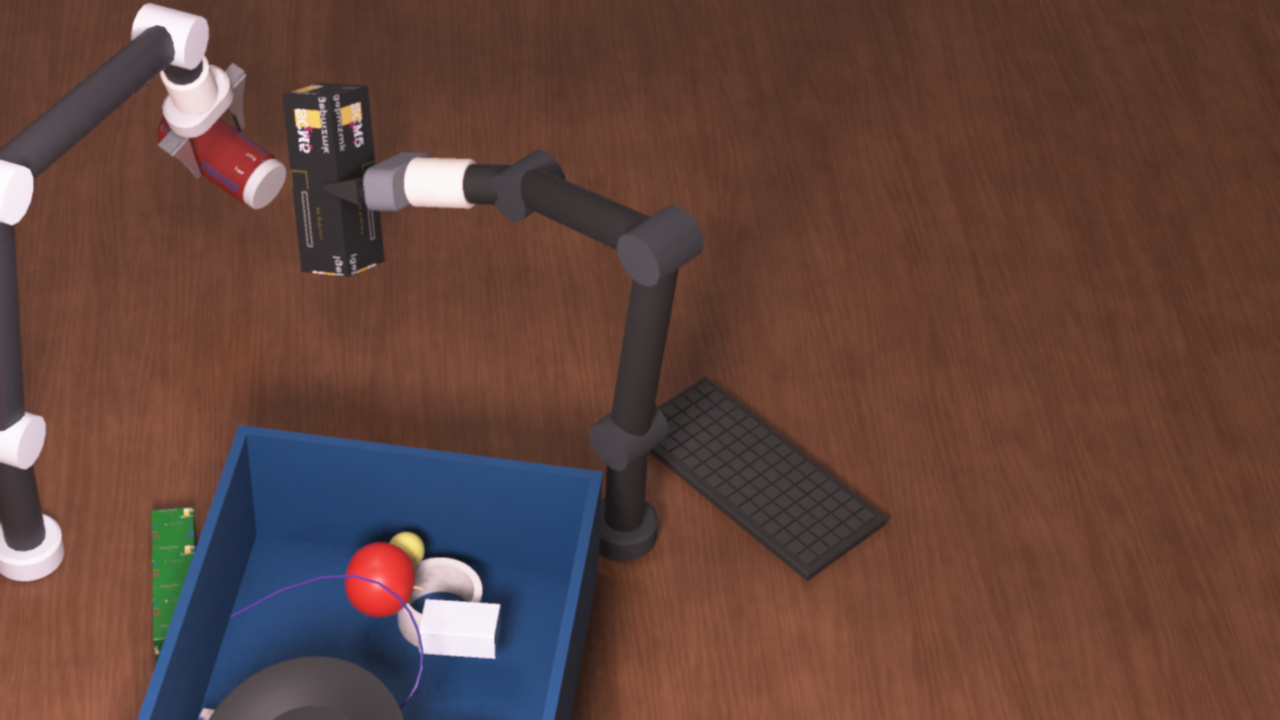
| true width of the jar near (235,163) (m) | 0.07 |
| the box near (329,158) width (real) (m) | 0.08 |
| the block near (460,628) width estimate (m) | 0.06 |
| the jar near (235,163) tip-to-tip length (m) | 0.11 |
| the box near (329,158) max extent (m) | 0.22 |
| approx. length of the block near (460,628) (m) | 0.08 |
